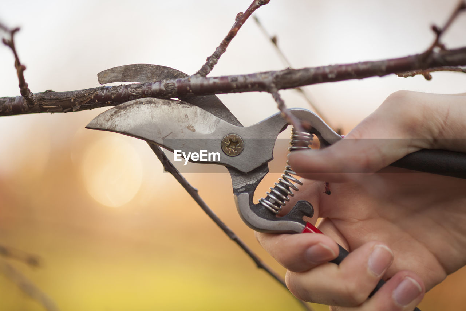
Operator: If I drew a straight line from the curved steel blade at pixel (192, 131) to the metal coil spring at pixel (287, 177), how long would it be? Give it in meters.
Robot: About 0.048 m
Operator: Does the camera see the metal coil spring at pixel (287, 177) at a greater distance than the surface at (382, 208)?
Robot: No
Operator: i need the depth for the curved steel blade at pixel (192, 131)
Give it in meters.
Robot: About 0.163 m
